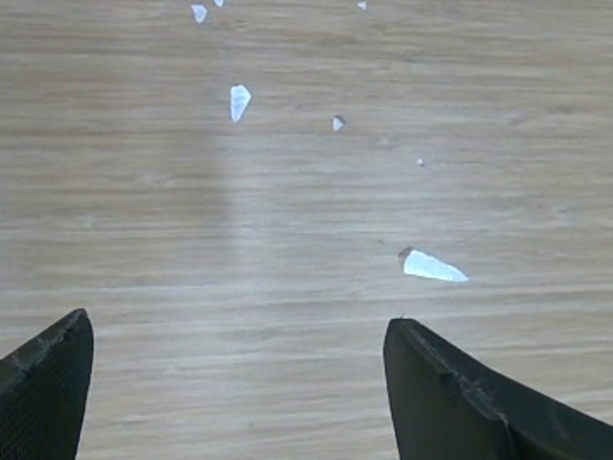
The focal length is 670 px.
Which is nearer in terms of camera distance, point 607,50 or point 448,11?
point 448,11

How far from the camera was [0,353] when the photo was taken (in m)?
0.29

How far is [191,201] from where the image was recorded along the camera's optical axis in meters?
0.30

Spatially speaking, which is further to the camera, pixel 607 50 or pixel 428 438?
pixel 607 50

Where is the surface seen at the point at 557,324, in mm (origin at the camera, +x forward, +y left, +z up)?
(358, -131, -50)

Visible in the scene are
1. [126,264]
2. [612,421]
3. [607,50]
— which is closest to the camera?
[126,264]

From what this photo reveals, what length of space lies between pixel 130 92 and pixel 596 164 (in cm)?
23.3

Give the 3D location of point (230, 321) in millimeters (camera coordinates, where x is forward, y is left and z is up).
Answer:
(314, 36, -43)

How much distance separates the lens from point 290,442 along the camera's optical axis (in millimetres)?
331

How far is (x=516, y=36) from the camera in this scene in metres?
0.33

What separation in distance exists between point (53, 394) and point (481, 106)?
0.871 feet

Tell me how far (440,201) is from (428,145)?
28mm

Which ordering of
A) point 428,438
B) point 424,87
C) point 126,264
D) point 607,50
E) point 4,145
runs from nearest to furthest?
point 428,438, point 4,145, point 126,264, point 424,87, point 607,50

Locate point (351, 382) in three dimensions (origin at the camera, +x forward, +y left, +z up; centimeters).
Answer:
(33.4, -2.2, -7.6)

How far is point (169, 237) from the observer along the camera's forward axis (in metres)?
0.30

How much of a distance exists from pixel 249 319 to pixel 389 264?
0.239ft

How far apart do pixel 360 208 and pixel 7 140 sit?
0.16m

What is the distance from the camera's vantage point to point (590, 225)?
0.35 m

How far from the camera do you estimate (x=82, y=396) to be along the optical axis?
0.441ft

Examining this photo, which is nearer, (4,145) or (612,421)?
(4,145)

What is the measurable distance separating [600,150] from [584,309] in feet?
0.27

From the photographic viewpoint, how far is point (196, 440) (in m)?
0.32

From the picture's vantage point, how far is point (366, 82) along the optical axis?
1.026ft
